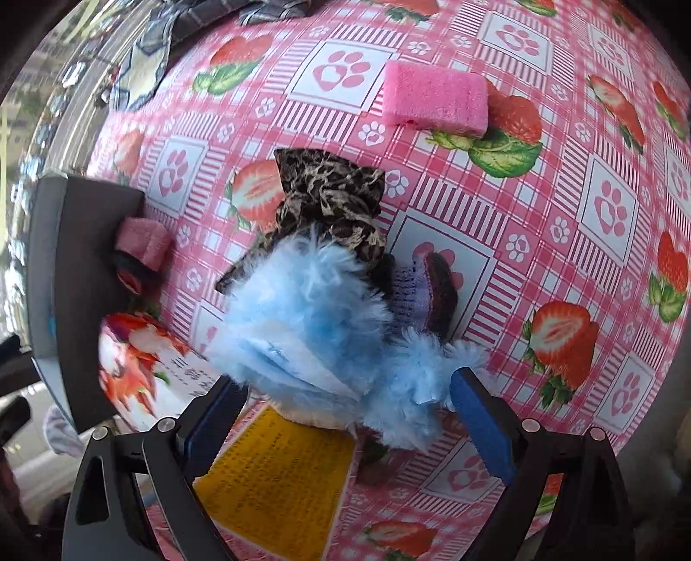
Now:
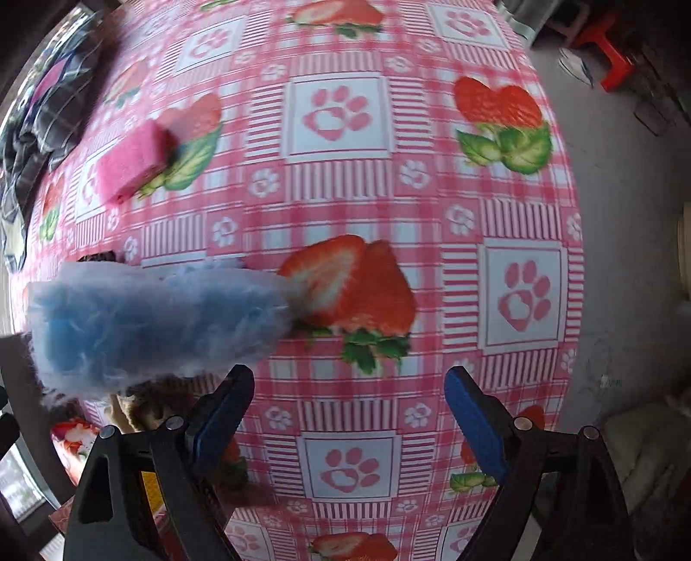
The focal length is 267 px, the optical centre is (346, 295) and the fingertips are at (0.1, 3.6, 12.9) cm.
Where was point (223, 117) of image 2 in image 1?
[541, 138]
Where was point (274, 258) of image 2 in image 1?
[543, 296]
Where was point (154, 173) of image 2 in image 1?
[466, 134]
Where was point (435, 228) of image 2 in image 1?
[618, 330]
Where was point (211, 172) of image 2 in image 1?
[524, 184]
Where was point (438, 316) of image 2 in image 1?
[591, 387]
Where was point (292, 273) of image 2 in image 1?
[548, 315]
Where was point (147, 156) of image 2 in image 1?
[477, 117]
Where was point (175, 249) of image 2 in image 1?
[462, 227]
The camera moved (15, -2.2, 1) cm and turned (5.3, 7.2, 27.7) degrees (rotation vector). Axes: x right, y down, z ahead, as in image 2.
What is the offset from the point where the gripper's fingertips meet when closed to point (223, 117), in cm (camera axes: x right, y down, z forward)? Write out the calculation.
Match in image 1: (541, 138)
Lens distortion: too large to triangulate
Estimated depth: about 14.8 cm
Right of the camera: about -9.0 cm
Down from the camera: about -13.1 cm
From the fingertips = (right, down, depth) - fingertips = (-9.0, -13.1, 14.8) - (0.1, 3.6, 12.9) = (-9.1, -16.7, 1.9) cm
Between the fingers? no
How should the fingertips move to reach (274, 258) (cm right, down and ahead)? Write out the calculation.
Match in image 1: (543, 296)
Lens distortion: too large to triangulate
Estimated depth: about 15.8 cm
Right of the camera: about -4.4 cm
Down from the camera: about -2.3 cm
From the fingertips = (right, down, depth) - fingertips = (-4.4, -2.3, 15.8) - (0.1, 3.6, 12.9) = (-4.5, -5.9, 2.9) cm
Between the fingers? no
